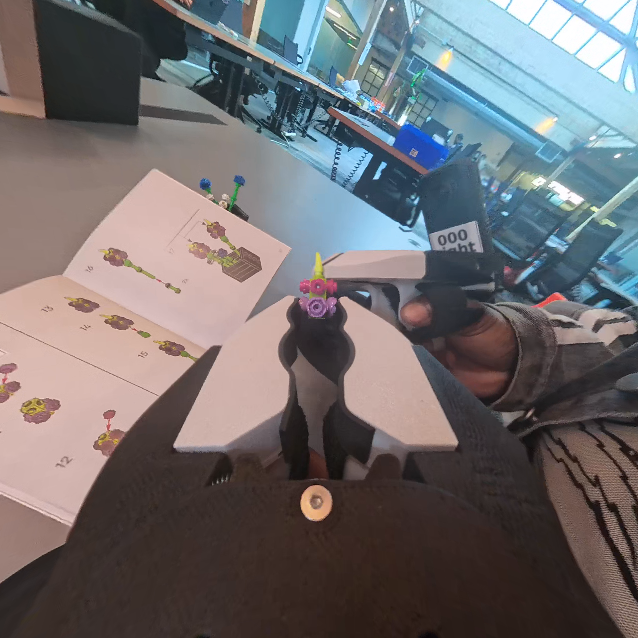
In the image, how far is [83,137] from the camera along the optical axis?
307mm

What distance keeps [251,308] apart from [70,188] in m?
0.211

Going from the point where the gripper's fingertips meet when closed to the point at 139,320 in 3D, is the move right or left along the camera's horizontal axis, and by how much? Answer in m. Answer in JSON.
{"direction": "left", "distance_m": 0.118}

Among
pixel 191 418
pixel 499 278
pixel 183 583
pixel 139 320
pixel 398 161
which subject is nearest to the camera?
pixel 183 583

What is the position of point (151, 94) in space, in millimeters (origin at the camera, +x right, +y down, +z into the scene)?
(-324, -433, 517)

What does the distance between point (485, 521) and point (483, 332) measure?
163 mm

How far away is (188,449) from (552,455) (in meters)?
0.205

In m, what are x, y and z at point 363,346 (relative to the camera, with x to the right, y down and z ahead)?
(0.016, 0.009, 0.094)

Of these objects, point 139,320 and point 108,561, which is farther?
point 139,320

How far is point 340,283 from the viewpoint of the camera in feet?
0.522

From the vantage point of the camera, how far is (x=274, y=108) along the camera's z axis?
166.18 inches

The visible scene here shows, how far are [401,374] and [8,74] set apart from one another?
0.492 meters

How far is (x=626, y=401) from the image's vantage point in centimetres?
15.6

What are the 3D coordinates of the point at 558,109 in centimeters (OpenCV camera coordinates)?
(429.5, -377.0, 480.9)

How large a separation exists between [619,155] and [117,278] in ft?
24.320

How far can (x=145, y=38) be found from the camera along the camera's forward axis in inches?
73.04

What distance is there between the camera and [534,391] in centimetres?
19.1

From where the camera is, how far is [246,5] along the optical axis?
330.7 cm

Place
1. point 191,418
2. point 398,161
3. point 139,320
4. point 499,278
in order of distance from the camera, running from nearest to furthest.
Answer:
point 191,418
point 139,320
point 499,278
point 398,161

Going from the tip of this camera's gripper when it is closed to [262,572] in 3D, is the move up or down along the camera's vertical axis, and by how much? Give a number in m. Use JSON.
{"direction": "down", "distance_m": 0.049}

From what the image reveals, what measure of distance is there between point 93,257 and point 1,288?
48mm

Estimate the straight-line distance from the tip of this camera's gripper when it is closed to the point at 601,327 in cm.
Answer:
24.2

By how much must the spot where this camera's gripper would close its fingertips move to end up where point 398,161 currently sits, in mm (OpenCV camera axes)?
(461, -897, 1398)

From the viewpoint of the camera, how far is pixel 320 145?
462.7 centimetres

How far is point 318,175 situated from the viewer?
65.6 centimetres

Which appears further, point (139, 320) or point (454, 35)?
point (454, 35)

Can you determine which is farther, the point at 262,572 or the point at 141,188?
the point at 141,188
